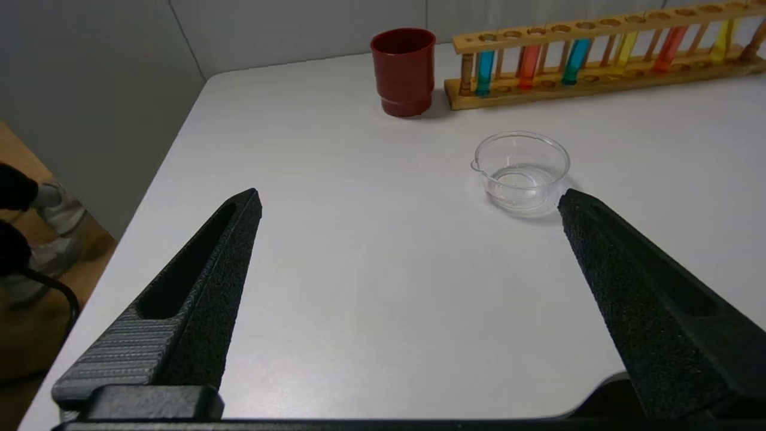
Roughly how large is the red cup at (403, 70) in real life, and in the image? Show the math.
Physical size ≈ 11.5 cm
Endpoints: (403, 28), (403, 116)
Size in pixels = 116 - 28 = 88 px
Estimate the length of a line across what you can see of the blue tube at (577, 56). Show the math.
Physical size ≈ 5.9 cm
Endpoints: (567, 84), (585, 38)
Size in pixels = sqrt((585 - 567)^2 + (84 - 38)^2) = 49 px
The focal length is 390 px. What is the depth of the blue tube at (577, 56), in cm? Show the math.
Depth = focal length * physical size / size in pixels = 390 * 5.9 / 49 = 47.0 cm
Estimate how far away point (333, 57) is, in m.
0.680
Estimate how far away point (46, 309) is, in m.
1.454
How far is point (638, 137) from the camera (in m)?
0.437
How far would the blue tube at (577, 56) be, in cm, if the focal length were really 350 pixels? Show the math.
Depth = focal length * physical size / size in pixels = 350 * 5.9 / 49 = 42.1 cm
